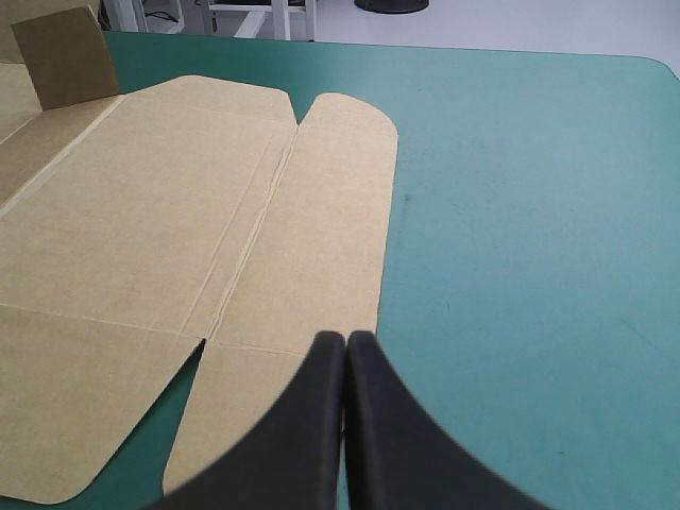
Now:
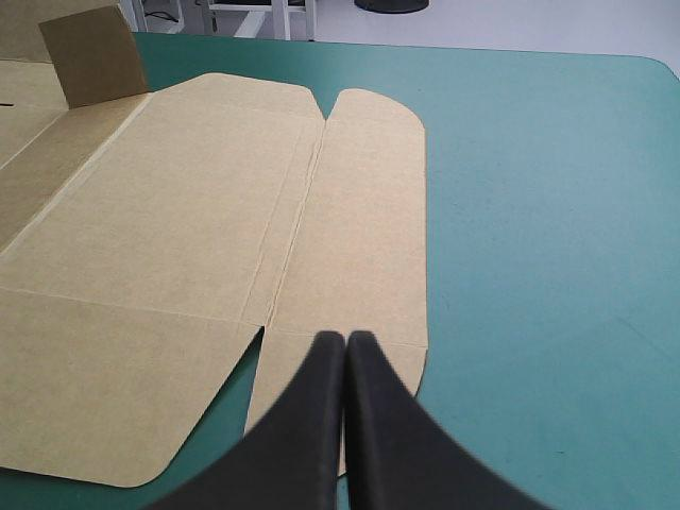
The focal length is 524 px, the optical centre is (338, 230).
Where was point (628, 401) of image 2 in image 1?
[628, 401]
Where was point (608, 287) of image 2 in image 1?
[608, 287]
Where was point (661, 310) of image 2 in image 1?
[661, 310]
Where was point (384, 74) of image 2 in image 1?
[383, 75]
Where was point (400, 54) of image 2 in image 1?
[399, 54]
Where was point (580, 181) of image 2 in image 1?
[580, 181]
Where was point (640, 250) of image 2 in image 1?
[640, 250]
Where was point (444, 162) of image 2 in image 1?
[444, 162]
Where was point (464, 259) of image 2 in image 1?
[464, 259]
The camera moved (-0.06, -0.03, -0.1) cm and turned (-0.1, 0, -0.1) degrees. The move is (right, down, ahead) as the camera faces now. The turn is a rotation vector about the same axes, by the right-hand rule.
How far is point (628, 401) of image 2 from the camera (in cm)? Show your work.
Match in image 1: (628, 401)
Lens distortion: small
With the camera's turn undone = (628, 401) rotated by (0.1, 0, 0.1) degrees = (628, 400)
Parallax in y = 400 - 401 = -1 px, too small to triangulate
Estimated depth ~ 29.5 cm
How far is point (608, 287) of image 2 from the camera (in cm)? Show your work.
Match in image 1: (608, 287)
Lens distortion: small
With the camera's turn undone = (608, 287) rotated by (0.1, 0, 0.1) degrees = (608, 287)
Parallax in x = 608 - 608 = 0 px, too small to triangulate
Estimated depth ~ 36.3 cm
